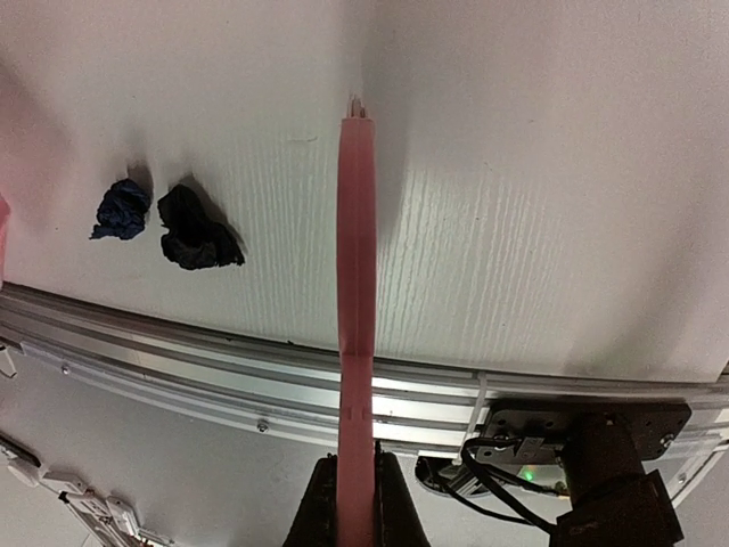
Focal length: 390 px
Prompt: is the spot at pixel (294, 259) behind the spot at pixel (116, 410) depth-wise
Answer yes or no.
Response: No.

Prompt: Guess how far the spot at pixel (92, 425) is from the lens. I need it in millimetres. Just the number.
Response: 395

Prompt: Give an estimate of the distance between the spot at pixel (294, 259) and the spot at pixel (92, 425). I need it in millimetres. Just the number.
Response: 385

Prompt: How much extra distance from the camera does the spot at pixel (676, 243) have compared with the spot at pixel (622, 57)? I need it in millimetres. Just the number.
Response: 42

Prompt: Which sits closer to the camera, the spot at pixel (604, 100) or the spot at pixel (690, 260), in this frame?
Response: spot at pixel (604, 100)

